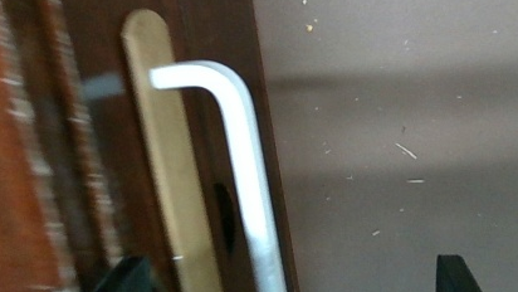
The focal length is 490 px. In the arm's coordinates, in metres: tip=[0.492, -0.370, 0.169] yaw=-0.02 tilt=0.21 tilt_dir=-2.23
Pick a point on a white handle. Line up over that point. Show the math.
White handle: at (250, 200)
Where the gripper would land: (339, 118)
Offset right in the image ≈ -0.018 m
Offset up in the image ≈ 0.017 m (as if seen from straight overhead; perspective puts the point's pixel below the landing spot)
Image right, in the arm's axes = (cos(yaw), sin(yaw)) = (cos(-0.02), sin(-0.02)) = (1.000, -0.020)
Image up, in the arm's axes = (-sin(yaw), cos(yaw)) = (0.020, 1.000)
Move = offset right × image right + offset up × image up = -0.018 × (1.000, -0.020) + 0.017 × (0.020, 1.000) = (-0.018, 0.017) m
Target = tip + move = (0.492, -0.370) + (-0.018, 0.017) = (0.474, -0.353) m
Distance to move = √((-0.018)² + 0.017²) = 0.025 m
Lined up before moving (within 0.02 m)? 0.025 ≥ 0.02, so no
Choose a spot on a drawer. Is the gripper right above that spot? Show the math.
Drawer: at (200, 100)
Where the gripper would land: (339, 118)
Offset right in the image ≈ -0.050 m
Offset up in the image ≈ 0.044 m
Image right, in the arm's axes = (cos(yaw), sin(yaw)) = (cos(-0.02), sin(-0.02)) = (1.000, -0.020)
Image up, in the arm's axes = (-sin(yaw), cos(yaw)) = (0.020, 1.000)
Move = offset right × image right + offset up × image up = -0.050 × (1.000, -0.020) + 0.044 × (0.020, 1.000) = (-0.049, 0.045) m
Target = tip + move = (0.492, -0.370) + (-0.049, 0.045) = (0.443, -0.325) m
Distance to move = √((-0.049)² + 0.045²) = 0.067 m
Lined up (within 0.02 m)? 0.067 ≥ 0.02, so no
